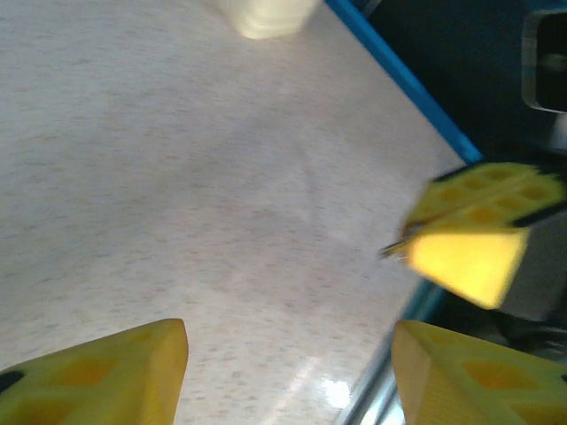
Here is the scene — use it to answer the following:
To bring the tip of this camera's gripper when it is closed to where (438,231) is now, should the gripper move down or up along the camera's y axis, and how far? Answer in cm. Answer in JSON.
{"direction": "up", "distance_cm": 2.7}

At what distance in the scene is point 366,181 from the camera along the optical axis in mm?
444

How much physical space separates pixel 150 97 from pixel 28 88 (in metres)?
0.10

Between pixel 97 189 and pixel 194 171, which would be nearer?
pixel 97 189

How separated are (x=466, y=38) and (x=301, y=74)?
274 millimetres

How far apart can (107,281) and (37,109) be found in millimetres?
167

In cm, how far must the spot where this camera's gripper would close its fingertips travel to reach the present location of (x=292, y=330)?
24.8

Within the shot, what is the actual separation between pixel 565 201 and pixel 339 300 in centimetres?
26.2

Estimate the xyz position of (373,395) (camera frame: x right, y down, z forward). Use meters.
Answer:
(0.089, 0.181, 0.339)

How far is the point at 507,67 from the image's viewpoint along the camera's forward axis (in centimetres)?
50.8

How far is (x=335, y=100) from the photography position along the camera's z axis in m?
0.48

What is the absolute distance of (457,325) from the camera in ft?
1.26

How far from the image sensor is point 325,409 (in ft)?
1.03

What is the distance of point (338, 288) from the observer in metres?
0.37

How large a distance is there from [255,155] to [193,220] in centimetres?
10.6

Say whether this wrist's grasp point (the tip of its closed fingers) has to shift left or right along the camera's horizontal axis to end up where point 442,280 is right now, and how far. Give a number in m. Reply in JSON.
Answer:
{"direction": "right", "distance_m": 0.060}

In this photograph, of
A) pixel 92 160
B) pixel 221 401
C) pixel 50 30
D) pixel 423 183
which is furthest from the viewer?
pixel 423 183

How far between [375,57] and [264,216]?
36.9 cm

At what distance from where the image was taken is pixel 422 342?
0.247 ft

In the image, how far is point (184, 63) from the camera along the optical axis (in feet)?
1.28

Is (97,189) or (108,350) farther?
(97,189)

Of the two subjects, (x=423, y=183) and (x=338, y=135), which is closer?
(x=338, y=135)

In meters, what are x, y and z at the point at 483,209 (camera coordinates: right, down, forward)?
(0.077, -0.001, 0.132)

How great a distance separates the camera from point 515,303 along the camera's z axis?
132 mm

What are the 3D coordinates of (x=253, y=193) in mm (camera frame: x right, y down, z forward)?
(-31, -20, 366)

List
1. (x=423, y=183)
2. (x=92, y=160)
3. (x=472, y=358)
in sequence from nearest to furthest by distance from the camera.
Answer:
(x=472, y=358) < (x=92, y=160) < (x=423, y=183)

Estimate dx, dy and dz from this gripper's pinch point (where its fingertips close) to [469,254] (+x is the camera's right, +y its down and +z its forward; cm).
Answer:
(6.6, -1.9, 3.1)
